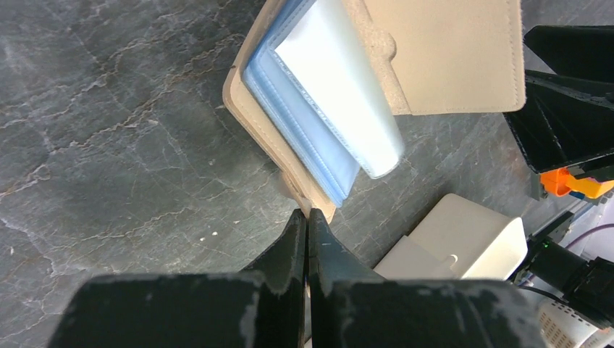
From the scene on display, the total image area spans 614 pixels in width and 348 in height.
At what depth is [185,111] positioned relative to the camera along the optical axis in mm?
140

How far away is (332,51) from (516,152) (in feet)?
0.975

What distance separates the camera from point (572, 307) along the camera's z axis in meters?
0.454

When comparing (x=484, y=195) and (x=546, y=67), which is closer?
(x=546, y=67)

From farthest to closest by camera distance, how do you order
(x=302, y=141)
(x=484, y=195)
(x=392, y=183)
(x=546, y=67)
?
(x=484, y=195) > (x=546, y=67) > (x=392, y=183) > (x=302, y=141)

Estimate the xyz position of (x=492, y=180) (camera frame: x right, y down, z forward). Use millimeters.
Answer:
(193, 6, 332)

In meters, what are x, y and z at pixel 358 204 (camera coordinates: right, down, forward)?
(0.034, 0.021, 0.232)

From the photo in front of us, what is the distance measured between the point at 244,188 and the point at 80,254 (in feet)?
0.270

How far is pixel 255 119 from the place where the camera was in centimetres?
11.4

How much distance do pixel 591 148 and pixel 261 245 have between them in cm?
20.6

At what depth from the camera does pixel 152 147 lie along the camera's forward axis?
0.459 ft

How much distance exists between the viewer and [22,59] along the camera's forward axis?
4.15 inches

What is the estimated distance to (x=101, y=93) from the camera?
12.1 cm

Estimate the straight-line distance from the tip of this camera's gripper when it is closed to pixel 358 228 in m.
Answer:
0.108

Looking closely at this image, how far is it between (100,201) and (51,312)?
0.210 ft

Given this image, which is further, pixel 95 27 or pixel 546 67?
pixel 546 67

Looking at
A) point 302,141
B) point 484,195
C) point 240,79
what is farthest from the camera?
point 484,195

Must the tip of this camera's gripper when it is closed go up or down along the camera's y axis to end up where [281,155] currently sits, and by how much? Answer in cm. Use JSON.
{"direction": "up", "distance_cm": 2.6}

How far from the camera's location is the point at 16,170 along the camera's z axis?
11.8 cm

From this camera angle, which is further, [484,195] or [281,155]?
[484,195]

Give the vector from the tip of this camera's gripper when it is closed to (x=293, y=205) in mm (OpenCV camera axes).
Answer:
(-10, 1, 51)

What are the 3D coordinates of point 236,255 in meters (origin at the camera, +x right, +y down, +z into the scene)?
(-0.047, 0.050, 0.194)

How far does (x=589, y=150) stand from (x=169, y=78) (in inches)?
9.02

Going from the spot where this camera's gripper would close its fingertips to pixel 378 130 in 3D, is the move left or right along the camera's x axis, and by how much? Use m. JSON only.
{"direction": "right", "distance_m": 0.033}

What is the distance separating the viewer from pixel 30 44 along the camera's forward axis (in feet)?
0.343

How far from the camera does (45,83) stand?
0.364 feet

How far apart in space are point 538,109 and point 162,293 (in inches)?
9.22
